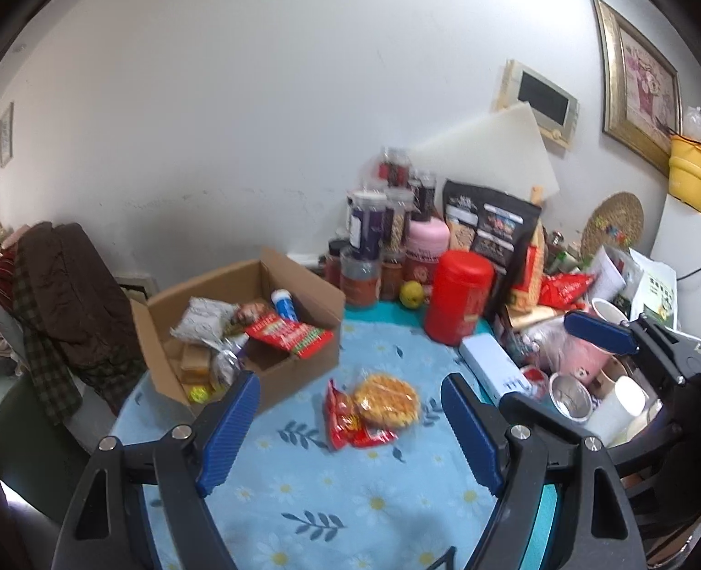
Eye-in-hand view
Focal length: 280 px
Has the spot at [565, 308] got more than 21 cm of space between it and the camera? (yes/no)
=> yes
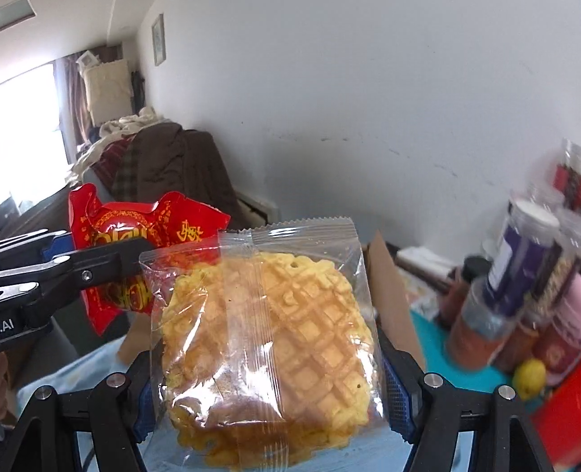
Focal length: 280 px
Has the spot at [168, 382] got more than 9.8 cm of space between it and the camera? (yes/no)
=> no
